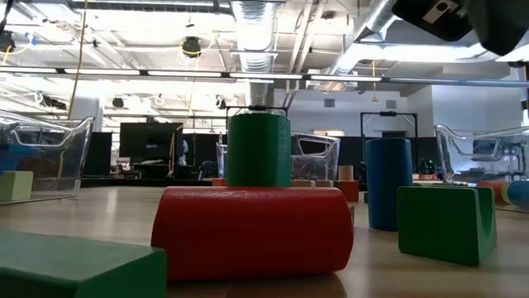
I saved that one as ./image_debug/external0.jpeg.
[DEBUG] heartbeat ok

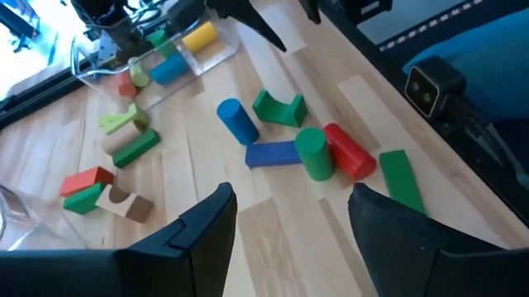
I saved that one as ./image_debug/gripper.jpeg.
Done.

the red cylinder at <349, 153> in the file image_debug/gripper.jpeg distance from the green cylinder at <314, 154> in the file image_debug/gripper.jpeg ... 0.044 m
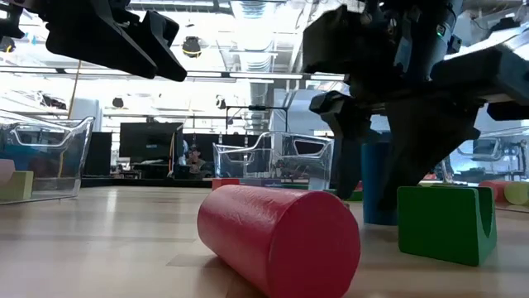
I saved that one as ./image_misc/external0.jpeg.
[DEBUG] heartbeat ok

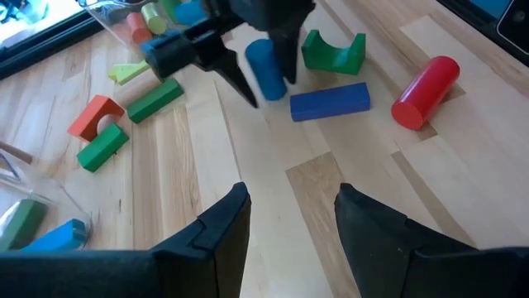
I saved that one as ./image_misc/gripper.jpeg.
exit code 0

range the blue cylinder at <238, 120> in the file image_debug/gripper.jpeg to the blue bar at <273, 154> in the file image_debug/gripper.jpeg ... 0.056 m
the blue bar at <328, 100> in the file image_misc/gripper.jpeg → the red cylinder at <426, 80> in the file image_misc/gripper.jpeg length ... 0.083 m
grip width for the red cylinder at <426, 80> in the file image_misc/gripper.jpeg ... 0.028 m
